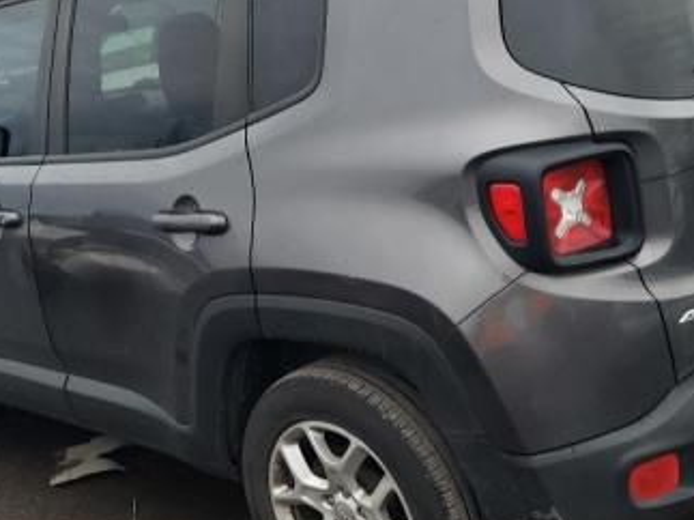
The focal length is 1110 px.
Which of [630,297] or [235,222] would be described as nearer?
[630,297]

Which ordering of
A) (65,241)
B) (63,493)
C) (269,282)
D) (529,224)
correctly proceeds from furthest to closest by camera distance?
1. (63,493)
2. (65,241)
3. (269,282)
4. (529,224)

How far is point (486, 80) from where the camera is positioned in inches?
95.8

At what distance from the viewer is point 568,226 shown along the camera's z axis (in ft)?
7.78

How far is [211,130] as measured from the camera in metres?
2.97

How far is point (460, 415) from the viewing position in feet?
8.09

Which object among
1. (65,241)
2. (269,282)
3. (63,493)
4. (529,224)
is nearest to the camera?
(529,224)

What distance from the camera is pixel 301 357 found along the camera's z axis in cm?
297

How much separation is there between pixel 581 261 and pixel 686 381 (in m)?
0.38

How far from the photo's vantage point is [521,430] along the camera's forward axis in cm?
238

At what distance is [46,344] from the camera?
3.64 metres

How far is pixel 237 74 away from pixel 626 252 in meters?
1.13

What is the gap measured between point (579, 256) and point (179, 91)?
1.28 m

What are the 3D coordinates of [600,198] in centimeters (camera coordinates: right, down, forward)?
(55, -13, 241)

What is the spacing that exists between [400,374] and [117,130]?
4.01 feet

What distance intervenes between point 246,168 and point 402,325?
0.65 meters

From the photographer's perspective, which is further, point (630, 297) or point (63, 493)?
point (63, 493)

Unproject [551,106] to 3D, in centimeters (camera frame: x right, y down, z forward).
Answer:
(44, -33, 238)

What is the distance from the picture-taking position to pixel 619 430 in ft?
7.83

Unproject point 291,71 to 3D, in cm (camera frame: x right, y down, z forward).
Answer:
(-14, -47, 281)

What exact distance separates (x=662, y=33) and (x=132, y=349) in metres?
1.73

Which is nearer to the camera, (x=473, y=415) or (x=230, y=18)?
(x=473, y=415)

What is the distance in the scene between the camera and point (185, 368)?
121 inches
